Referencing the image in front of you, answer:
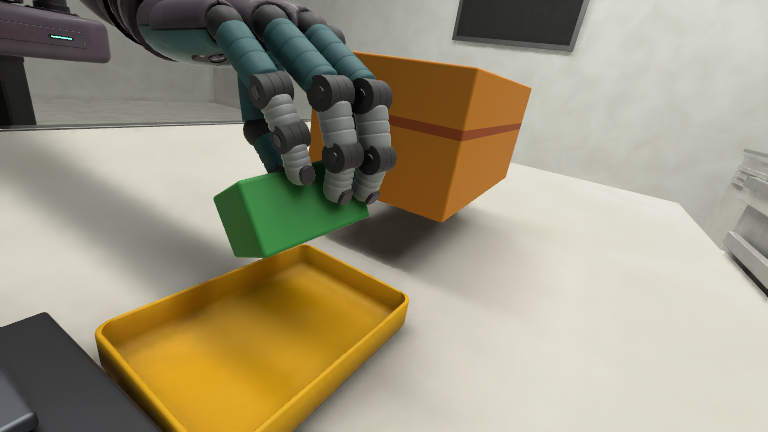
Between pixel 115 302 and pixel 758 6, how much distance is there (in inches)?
187.91

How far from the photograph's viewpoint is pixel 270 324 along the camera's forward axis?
0.740 ft

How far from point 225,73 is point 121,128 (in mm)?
6979

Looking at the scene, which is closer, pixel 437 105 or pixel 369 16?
pixel 437 105

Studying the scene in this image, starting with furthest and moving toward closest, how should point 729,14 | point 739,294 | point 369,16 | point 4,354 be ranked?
1. point 369,16
2. point 729,14
3. point 739,294
4. point 4,354

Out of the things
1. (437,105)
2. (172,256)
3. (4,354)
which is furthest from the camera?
(172,256)

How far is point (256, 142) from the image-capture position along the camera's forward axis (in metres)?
0.216

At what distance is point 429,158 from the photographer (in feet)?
0.898

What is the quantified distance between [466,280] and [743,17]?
14.771ft

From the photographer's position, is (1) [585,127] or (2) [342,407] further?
(1) [585,127]

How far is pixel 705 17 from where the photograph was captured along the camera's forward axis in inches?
123.92

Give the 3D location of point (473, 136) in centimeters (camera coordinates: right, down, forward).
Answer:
(7.3, -6.5, 28.0)

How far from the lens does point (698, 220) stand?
11.592 feet

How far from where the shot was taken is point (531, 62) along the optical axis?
3.945m

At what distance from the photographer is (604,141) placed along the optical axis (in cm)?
377.6

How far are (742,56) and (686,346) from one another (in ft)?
14.395

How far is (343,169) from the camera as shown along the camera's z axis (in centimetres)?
15.1

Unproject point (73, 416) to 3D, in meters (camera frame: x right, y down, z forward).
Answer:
(-0.121, 0.078, 0.133)

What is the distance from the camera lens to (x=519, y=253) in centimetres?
39.7

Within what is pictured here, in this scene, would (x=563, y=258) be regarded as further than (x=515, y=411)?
Yes

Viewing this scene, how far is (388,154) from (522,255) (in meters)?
0.287

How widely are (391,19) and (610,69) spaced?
276.2cm

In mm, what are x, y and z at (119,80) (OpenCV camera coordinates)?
(-4266, -2185, 5518)
